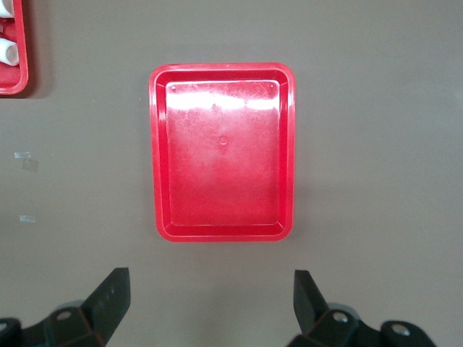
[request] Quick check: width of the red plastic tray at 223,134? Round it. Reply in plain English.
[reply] For the red plastic tray at 223,134, the width is 26 cm.
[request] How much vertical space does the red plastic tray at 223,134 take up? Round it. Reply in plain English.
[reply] The red plastic tray at 223,134 stands 3 cm high.
